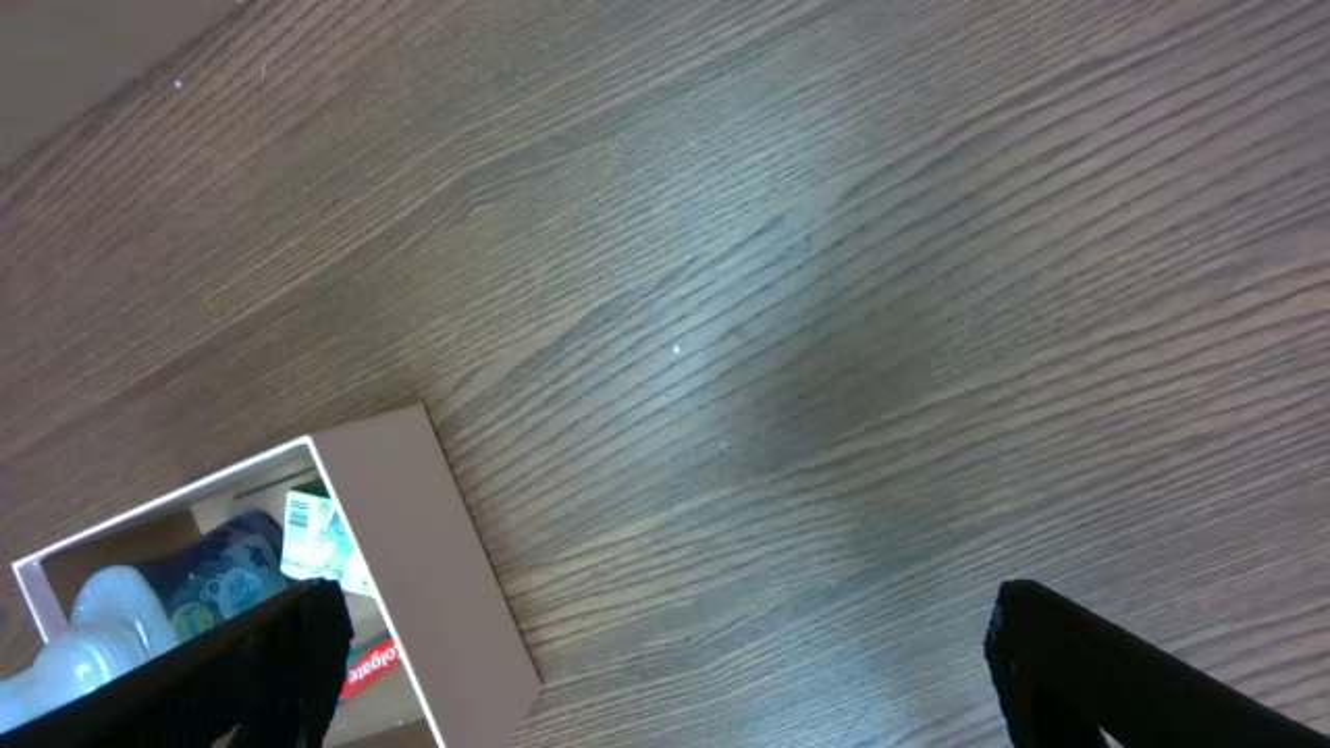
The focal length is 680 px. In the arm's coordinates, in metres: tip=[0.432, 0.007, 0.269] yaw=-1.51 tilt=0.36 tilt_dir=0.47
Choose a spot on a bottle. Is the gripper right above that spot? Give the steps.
Bottle: at (150, 603)
Spot straight below the gripper: (737, 386)
Error right in the image: about -0.283 m
Error up in the image: about -0.103 m
Image right, in the arm's axes = (cos(yaw), sin(yaw)) = (cos(-1.51), sin(-1.51)) = (0.061, -0.998)
Image up, in the arm's axes = (-sin(yaw), cos(yaw)) = (0.998, 0.061)
Move = error right * image right + error up * image up = -0.283 * (0.061, -0.998) + (-0.103) * (0.998, 0.061) = (-0.120, 0.276) m
Goal = tip + move = (0.432, 0.007) + (-0.120, 0.276) = (0.312, 0.283) m
Distance to move = sqrt((-0.120)^2 + 0.276^2) = 0.301 m
Lined up (within 0.02 m)? 0.301 >= 0.02, so no
